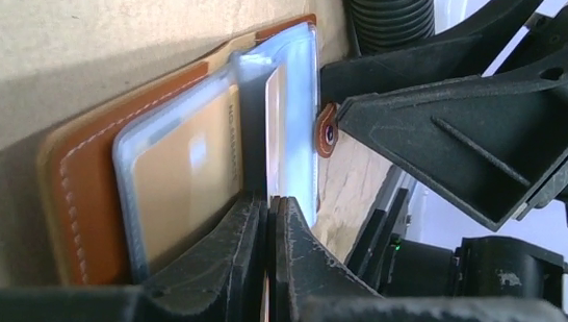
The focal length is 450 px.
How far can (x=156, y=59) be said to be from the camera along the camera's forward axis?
11.7 centimetres

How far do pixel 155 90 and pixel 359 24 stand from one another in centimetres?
16.0

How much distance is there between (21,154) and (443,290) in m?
0.382

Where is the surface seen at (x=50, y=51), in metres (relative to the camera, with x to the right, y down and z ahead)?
(-0.047, -0.022, 0.089)

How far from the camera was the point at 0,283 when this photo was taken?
9.0 cm

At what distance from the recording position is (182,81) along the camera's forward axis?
0.405 feet

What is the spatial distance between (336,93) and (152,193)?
0.439 ft

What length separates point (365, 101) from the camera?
0.173 meters

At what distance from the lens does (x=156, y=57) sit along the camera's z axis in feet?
0.384

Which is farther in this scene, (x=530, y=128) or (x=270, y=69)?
(x=530, y=128)

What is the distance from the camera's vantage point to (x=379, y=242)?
0.427 m

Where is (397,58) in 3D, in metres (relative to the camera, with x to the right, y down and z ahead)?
(0.058, -0.052, 0.221)

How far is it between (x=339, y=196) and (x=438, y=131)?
5.10 inches

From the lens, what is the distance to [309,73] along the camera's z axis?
19.3cm

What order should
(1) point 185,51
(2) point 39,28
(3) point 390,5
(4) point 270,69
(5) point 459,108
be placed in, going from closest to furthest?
(2) point 39,28 → (1) point 185,51 → (4) point 270,69 → (5) point 459,108 → (3) point 390,5

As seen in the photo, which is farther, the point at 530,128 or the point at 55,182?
the point at 530,128

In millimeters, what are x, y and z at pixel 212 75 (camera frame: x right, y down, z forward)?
(-22, -26, 135)

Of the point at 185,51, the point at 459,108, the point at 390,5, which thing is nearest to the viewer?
the point at 185,51

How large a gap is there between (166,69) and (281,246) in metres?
0.059

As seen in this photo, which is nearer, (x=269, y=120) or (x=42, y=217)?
(x=42, y=217)

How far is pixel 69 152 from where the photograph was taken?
8.9 cm

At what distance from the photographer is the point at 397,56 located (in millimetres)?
221

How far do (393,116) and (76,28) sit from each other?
0.121 m
